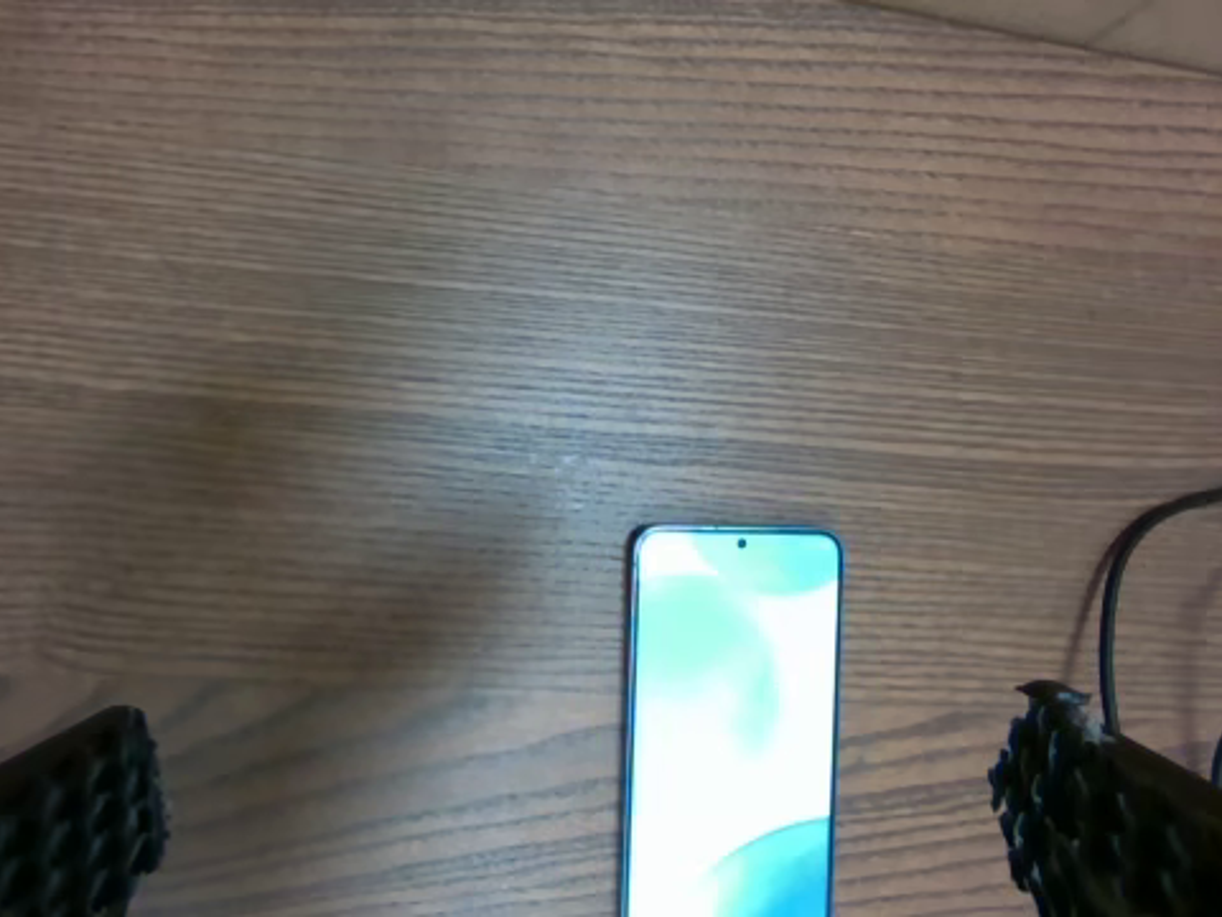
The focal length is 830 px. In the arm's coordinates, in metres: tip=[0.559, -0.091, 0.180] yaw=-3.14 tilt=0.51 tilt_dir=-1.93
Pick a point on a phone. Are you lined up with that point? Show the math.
Phone: pixel (734, 594)
Spot straight below the gripper: (446, 571)
Gap right in the image ~ 0.096 m
Gap up in the image ~ -0.007 m
Image right, in the arm's axes = (cos(yaw), sin(yaw)) = (cos(-3.14), sin(-3.14)) = (-1.000, -0.002)
Image up, in the arm's axes = (-sin(yaw), cos(yaw)) = (0.002, -1.000)
Move = gap right * image right + gap up * image up = 0.096 * (-1.000, -0.002) + (-0.007) * (0.002, -1.000) = (-0.096, 0.007) m
Target = tip + move = (0.559, -0.091) + (-0.096, 0.007) = (0.463, -0.084) m
Distance to move = sqrt((-0.096)**2 + 0.007**2) = 0.096 m
Lined up (within 0.02 m)? 0.096 >= 0.02, so no
